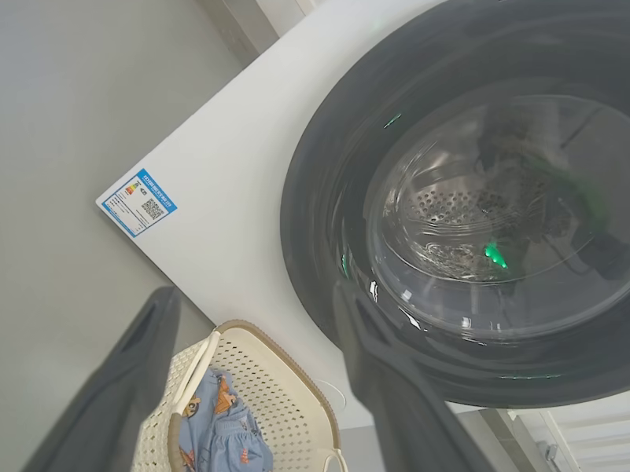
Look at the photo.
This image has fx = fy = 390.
Input: What's the distance to the door at (331,187) from the camera position? Use cm.
Output: 39 cm
Input: Tell me which of the spot at pixel (222,412) and the spot at pixel (430,40) sits nearer to the lens.
Output: the spot at pixel (430,40)
Input: The spot at pixel (318,45) is how far from the camera? Use cm.
Output: 35 cm
Input: Find the real distance, not the image one, between the door at (331,187) and the spot at pixel (430,40). Use cm.
Output: 15 cm
Input: Estimate depth: the spot at pixel (442,40). Use cm.
Output: 30 cm
Input: Would you say the spot at pixel (312,197) or the spot at pixel (141,147) is farther from the camera?
Output: the spot at pixel (141,147)
Input: What's the distance to the spot at pixel (351,217) from the camera position? Use cm.
Output: 42 cm
